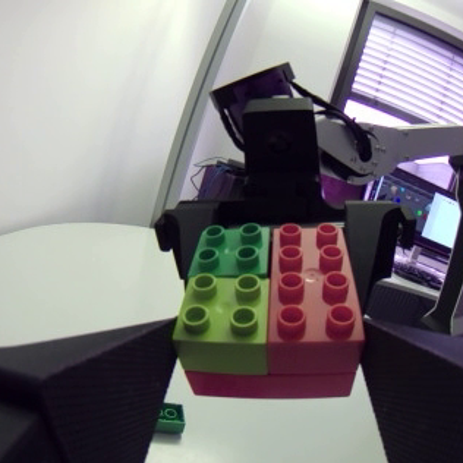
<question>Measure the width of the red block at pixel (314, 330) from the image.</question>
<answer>3.1 centimetres</answer>
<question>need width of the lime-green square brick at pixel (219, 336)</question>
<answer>3.0 centimetres</answer>
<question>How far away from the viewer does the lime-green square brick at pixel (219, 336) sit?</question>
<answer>10.7 centimetres</answer>
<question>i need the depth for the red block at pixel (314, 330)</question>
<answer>10.7 centimetres</answer>
